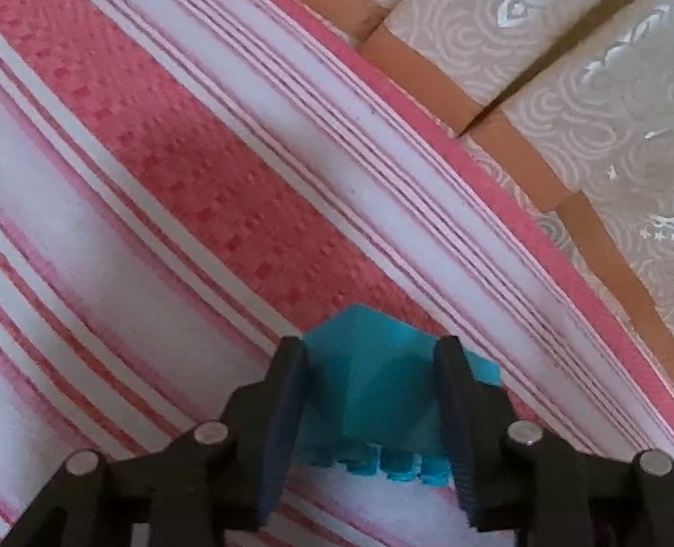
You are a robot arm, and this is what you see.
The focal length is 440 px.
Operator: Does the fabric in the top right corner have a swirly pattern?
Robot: Yes, it has a pattern of pale swirls.
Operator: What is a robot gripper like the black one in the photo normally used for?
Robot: Grasping and moving objects
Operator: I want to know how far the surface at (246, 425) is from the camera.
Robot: 84 mm
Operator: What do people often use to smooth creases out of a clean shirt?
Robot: An iron
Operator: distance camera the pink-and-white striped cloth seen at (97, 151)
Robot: 130 mm
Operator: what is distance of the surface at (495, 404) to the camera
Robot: 88 mm
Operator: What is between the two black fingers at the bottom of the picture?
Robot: It is a teal toy building brick with studs along one side.
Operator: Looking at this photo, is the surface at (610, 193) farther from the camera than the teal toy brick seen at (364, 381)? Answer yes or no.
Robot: yes
